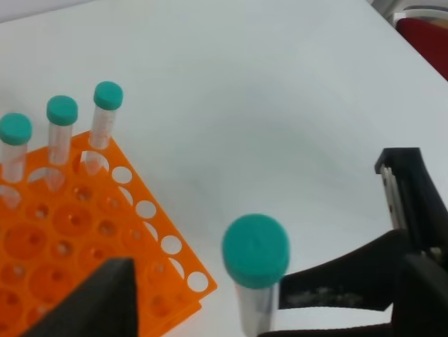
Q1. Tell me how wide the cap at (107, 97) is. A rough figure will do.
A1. around 2cm

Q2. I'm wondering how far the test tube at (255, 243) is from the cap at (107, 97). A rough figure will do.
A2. around 26cm

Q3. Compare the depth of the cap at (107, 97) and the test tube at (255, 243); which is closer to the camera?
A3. the test tube

